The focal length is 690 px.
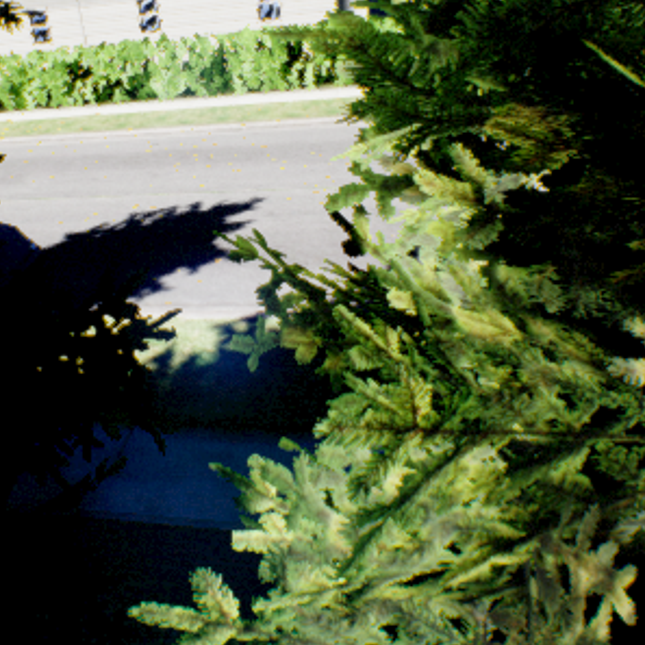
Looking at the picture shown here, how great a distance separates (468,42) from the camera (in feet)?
3.80

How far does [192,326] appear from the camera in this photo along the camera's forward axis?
803 cm

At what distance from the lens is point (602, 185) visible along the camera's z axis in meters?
1.38

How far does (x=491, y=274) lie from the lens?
7.49 feet

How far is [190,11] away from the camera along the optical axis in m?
26.1

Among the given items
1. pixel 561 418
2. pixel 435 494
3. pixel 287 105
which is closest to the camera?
pixel 561 418

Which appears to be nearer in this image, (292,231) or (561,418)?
(561,418)

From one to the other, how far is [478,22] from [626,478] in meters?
1.50

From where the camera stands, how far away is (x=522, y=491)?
233 centimetres

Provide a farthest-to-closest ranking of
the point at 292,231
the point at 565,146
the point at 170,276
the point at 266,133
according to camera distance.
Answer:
the point at 266,133 > the point at 292,231 > the point at 170,276 > the point at 565,146

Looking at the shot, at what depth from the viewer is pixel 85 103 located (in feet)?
65.6

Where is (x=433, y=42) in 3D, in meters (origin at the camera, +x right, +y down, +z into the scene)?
(0.28, -0.71, 1.74)

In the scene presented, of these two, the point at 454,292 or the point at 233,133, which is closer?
the point at 454,292

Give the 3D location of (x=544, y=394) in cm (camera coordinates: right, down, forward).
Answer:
(54, 16, 195)

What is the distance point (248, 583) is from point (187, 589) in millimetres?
449

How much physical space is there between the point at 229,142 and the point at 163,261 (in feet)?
20.0

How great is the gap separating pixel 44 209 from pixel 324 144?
5.89m

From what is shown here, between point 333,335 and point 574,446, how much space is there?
5.73m

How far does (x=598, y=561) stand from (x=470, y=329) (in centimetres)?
60

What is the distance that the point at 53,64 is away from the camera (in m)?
19.1

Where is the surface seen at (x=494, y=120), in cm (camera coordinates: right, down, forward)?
(31, -37, 129)

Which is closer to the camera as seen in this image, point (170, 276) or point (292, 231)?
point (170, 276)

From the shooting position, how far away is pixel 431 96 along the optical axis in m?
1.29
